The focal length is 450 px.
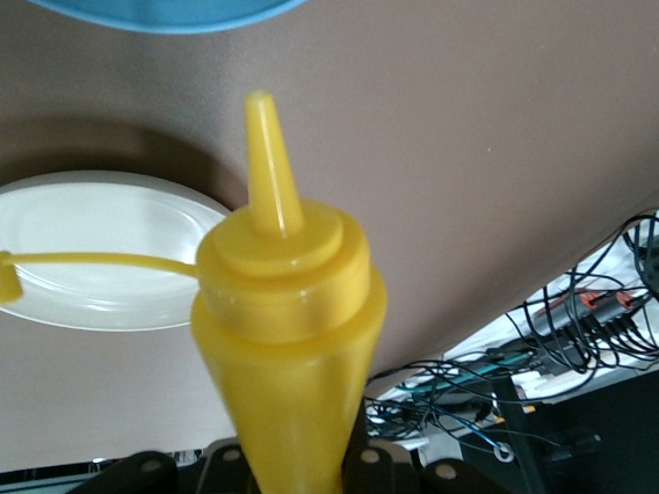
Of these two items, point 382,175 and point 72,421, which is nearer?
point 382,175

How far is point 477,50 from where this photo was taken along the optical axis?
24.6cm

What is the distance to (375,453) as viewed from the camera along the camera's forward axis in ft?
0.380

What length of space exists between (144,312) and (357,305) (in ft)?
1.200

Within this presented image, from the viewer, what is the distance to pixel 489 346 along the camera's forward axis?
28.61 inches

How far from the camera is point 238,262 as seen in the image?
0.084 meters

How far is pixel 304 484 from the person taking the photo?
10.6 centimetres

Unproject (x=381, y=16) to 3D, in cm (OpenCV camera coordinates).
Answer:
(2.6, -11.4, 22.2)

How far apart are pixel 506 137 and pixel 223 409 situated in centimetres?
67.6

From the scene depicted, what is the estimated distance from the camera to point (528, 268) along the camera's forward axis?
492 millimetres

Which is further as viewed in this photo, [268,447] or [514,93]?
[514,93]

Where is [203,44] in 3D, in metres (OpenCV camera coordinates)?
(-0.061, -0.098, 0.222)

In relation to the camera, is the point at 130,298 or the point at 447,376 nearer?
the point at 130,298

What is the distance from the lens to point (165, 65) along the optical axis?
0.745 feet

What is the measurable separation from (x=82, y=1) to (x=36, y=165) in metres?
0.127

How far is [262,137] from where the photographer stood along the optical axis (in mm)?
81

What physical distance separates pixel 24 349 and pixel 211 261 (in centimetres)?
48.5

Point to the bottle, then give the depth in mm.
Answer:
(287,327), 83 mm
